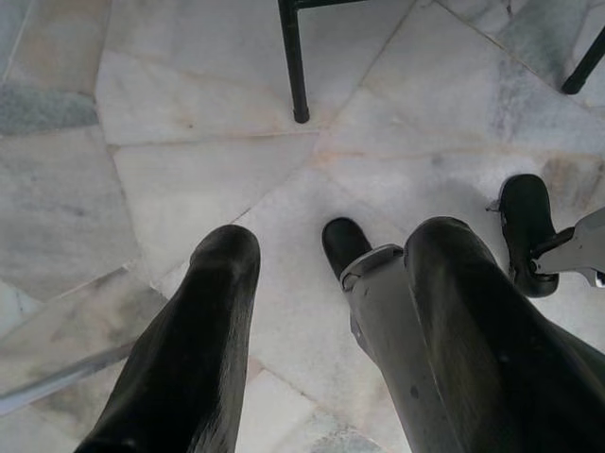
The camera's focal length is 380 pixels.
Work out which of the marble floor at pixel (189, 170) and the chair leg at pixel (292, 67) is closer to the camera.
chair leg
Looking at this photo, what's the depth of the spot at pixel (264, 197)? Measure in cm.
63.0
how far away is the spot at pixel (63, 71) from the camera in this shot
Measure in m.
0.629
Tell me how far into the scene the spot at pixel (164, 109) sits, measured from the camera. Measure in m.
0.628
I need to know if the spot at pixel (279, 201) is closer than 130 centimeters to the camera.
yes
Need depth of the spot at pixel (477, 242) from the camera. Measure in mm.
88
